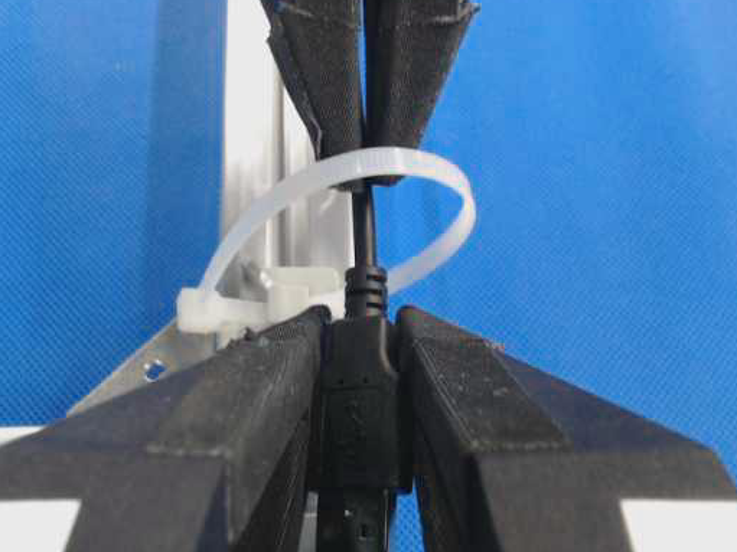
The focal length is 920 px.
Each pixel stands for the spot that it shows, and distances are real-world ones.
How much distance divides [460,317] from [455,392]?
12.3 centimetres

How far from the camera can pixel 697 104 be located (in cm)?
25.3

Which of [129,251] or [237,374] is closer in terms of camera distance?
[237,374]

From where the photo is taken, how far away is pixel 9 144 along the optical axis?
234mm

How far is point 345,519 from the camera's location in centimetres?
13.6

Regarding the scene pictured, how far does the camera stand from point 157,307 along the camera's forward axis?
215 mm

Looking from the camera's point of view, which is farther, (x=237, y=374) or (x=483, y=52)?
(x=483, y=52)

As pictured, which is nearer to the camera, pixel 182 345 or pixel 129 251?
pixel 182 345

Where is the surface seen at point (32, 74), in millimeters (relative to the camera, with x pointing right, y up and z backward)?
(-90, 54, -245)

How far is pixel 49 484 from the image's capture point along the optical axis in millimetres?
70

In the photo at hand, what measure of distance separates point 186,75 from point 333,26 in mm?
128

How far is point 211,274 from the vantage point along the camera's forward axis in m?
0.173

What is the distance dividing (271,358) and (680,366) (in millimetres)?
134

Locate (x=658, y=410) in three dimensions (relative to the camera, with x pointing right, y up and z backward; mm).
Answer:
(67, -31, -212)

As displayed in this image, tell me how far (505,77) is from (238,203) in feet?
0.291

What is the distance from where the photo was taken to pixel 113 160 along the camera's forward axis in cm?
23.4

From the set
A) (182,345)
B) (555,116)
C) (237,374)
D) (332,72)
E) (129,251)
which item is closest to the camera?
(237,374)

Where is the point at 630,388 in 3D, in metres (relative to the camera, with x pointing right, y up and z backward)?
(0.061, -0.026, -0.214)

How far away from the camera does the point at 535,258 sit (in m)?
0.228

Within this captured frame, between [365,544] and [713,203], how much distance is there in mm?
149

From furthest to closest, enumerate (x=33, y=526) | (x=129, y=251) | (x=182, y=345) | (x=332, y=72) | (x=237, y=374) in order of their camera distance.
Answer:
1. (x=129, y=251)
2. (x=182, y=345)
3. (x=332, y=72)
4. (x=237, y=374)
5. (x=33, y=526)

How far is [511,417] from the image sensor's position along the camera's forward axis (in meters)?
0.087
